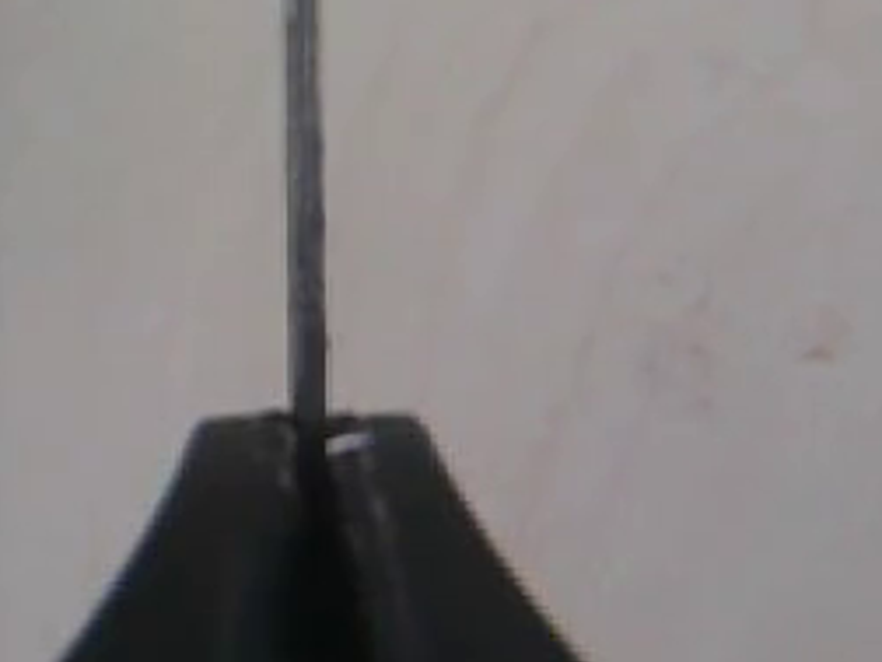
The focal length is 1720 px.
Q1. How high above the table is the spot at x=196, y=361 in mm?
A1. 0 millimeters

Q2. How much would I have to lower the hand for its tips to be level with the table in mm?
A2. 69 millimeters

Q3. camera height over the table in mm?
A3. 175 millimeters

